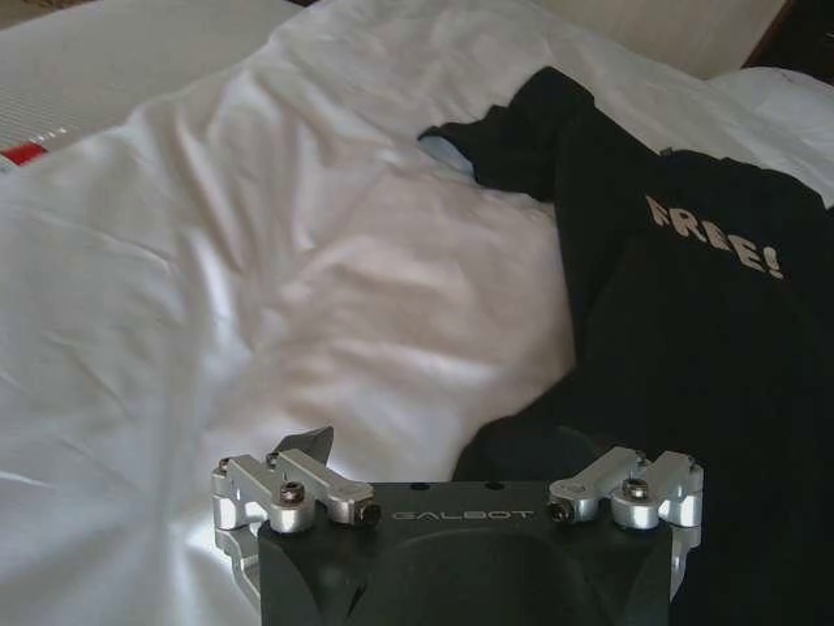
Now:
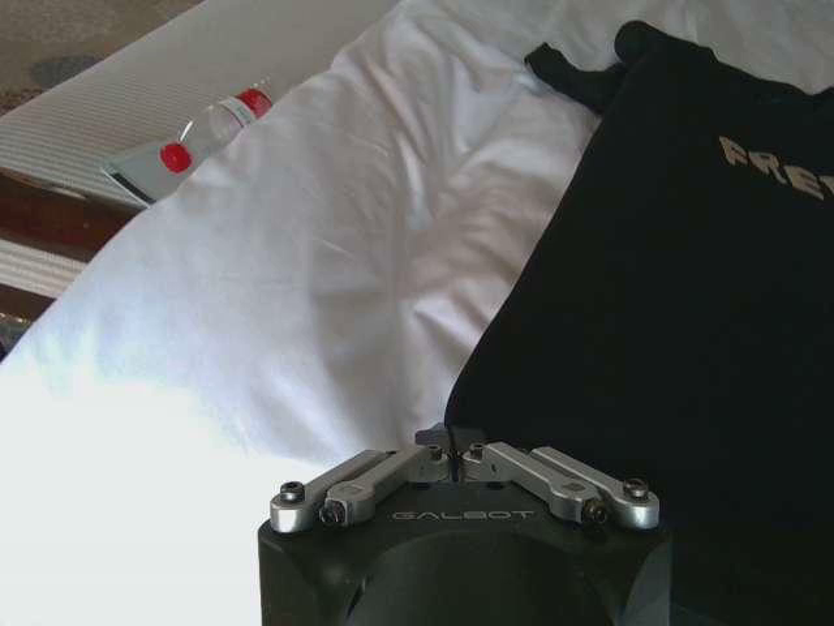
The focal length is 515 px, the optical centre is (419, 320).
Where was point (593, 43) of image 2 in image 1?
[473, 113]
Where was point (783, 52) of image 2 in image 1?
[659, 136]
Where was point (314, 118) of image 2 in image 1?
[46, 205]
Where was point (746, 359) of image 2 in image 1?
[699, 579]
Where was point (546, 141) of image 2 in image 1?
[415, 238]
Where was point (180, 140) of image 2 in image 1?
out of view
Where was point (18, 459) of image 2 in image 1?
out of view
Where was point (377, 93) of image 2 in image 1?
[174, 166]
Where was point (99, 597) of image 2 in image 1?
out of view
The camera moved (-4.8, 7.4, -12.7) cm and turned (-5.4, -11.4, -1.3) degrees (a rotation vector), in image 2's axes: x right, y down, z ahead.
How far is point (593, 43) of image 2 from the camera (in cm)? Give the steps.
Match in image 1: (473, 113)
Lens distortion: small
Without the rotation = (473, 113) rotated by (5.4, 11.4, 1.3) degrees = (591, 46)
Parallax in y = 46 - 43 = 3 px, too small to triangulate
Estimated depth ≈ 65.1 cm
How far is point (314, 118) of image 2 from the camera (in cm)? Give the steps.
Match in image 1: (46, 205)
Lens distortion: small
Without the rotation = (46, 205) rotated by (5.4, 11.4, 1.3) degrees = (180, 162)
Parallax in x = 180 - 314 = -134 px
Pixels from centre = 180 - 419 = -239 px
Depth = (focal length · move right - pixels from centre · move ahead) / parallax = (515 · (-4.8) - (-239) · (-12.7)) / (-134) = (-2472 - 3035.3) / (-134) = -5507.3 / (-134) = 41.1 cm
